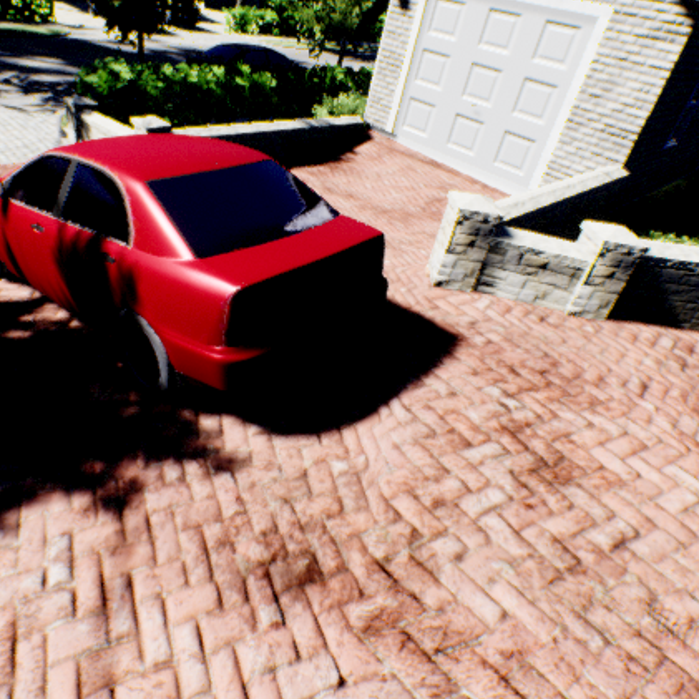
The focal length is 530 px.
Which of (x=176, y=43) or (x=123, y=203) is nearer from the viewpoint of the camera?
(x=123, y=203)

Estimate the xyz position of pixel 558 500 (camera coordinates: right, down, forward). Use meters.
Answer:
(1.30, 0.92, 3.68)

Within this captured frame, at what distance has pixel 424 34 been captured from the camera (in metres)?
9.85

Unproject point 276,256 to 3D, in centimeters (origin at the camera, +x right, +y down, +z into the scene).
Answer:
(-49, -62, 341)

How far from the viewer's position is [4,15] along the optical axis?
19.5 metres

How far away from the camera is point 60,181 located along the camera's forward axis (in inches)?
159

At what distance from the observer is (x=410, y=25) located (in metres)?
9.90

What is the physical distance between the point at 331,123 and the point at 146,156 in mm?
7243

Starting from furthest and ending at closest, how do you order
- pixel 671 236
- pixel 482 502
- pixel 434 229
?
pixel 671 236
pixel 434 229
pixel 482 502

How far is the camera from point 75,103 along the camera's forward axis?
28.2 feet

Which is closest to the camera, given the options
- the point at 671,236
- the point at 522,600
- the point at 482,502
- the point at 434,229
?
the point at 522,600

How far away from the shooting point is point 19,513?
3.01m

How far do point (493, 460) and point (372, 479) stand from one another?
89 cm

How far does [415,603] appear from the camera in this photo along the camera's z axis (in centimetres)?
291

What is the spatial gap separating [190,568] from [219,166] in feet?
8.99

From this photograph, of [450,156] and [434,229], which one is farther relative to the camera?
[450,156]

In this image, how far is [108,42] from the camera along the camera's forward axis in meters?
20.1

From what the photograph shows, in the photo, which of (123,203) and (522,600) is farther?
(123,203)

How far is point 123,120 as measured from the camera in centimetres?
1017

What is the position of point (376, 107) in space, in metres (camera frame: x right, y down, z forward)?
(0.56, -5.29, 11.06)

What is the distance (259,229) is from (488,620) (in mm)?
2621

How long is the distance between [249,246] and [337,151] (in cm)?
791

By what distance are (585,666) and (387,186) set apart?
7.88 m
